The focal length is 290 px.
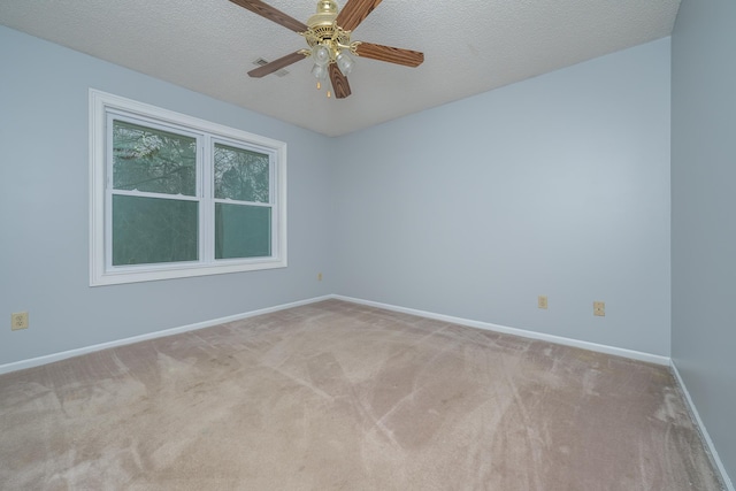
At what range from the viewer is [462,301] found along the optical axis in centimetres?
320

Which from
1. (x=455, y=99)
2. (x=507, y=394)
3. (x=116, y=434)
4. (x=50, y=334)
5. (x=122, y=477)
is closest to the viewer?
(x=122, y=477)

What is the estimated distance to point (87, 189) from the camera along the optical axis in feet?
7.91

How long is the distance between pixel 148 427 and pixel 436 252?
2.87 meters

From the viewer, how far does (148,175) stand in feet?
9.17

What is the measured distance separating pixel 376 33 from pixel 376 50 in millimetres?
564

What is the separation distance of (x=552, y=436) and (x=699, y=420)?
79 cm

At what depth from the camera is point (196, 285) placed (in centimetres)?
306

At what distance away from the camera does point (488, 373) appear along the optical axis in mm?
2084

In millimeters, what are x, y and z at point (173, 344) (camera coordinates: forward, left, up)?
(2617, 1772, -899)

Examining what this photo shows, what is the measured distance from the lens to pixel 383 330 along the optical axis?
303cm

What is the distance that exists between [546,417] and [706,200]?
1.37 metres

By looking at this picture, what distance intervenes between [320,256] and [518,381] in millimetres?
3083

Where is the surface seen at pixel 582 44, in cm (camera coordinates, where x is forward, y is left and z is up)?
(223, -166, 156)

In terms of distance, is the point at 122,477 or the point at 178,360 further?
the point at 178,360

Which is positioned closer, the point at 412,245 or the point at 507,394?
the point at 507,394

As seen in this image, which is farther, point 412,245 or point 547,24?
point 412,245

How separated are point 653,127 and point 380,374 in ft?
9.15

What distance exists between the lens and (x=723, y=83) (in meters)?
1.25

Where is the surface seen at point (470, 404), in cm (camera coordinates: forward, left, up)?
(170, -61, -94)

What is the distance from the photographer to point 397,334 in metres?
2.92

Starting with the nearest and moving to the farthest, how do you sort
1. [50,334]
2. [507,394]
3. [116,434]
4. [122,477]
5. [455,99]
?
1. [122,477]
2. [116,434]
3. [507,394]
4. [50,334]
5. [455,99]

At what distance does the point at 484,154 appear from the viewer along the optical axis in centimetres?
302
